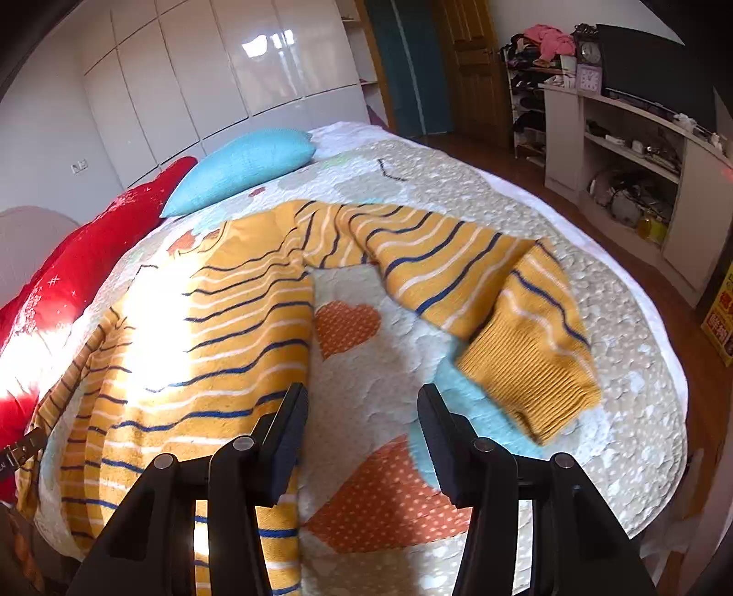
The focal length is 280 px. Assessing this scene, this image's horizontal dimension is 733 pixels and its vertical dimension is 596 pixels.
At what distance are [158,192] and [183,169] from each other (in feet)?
0.947

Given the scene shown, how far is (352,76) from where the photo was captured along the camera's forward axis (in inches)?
60.28

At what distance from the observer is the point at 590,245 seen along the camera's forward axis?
0.229 metres

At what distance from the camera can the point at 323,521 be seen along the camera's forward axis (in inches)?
5.11

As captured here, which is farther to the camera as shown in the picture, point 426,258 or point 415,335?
point 426,258

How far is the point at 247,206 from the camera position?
517 millimetres

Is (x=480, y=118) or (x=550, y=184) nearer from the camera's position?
(x=550, y=184)

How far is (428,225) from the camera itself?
11.04 inches

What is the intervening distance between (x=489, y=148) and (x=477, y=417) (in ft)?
8.783

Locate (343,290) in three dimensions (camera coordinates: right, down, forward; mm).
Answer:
(-17, -23, 254)

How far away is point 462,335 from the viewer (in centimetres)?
18.3

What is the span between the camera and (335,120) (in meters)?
1.758

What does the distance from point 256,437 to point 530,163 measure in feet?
7.932

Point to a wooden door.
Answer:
(472,69)

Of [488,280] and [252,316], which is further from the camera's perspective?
[252,316]

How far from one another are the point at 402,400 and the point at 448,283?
10.5 cm

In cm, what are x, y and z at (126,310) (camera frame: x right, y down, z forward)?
(-39.4, -1.0, 35.0)

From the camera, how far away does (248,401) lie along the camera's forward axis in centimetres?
18.7
